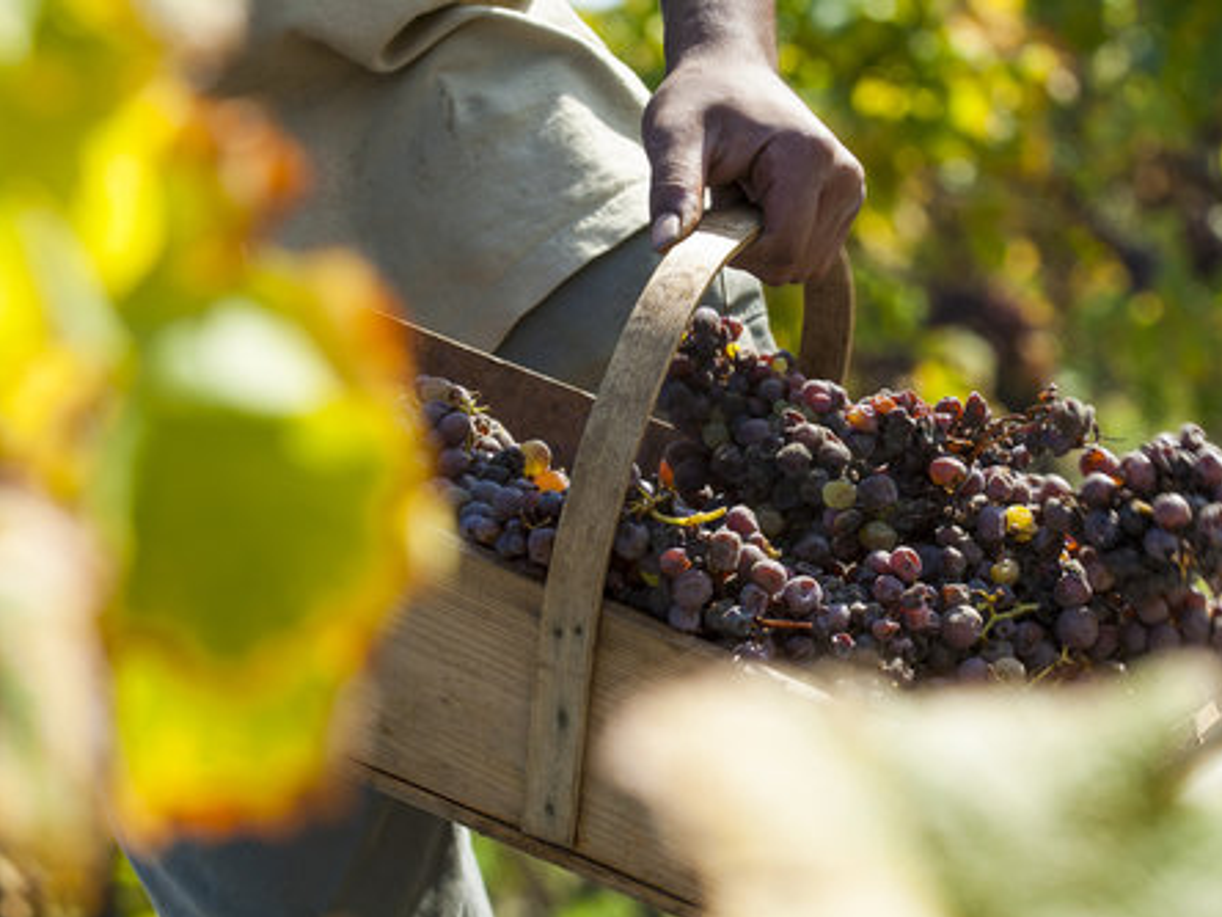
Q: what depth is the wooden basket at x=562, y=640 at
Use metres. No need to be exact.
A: 1.22
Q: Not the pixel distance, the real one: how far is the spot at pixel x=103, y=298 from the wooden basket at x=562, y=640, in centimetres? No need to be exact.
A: 62
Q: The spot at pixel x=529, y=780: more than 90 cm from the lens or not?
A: yes
